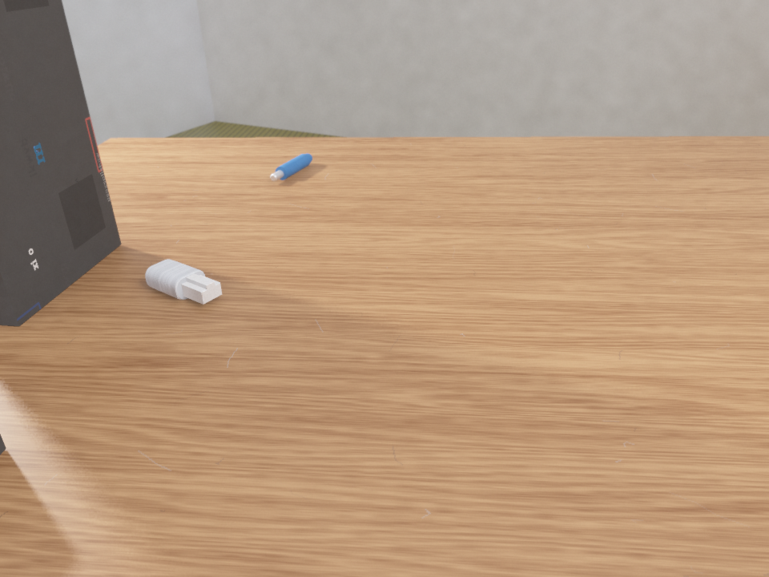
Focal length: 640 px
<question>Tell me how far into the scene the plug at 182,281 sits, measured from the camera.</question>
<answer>Seen from the camera, the plug at 182,281 lies at a depth of 0.31 meters.</answer>
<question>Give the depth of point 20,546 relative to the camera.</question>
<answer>Looking through the camera, point 20,546 is about 0.18 meters away.</answer>
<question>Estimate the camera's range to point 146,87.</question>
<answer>Looking through the camera, point 146,87 is about 3.79 meters away.</answer>
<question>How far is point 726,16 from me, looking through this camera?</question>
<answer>The range from the camera to point 726,16 is 2.69 meters.</answer>
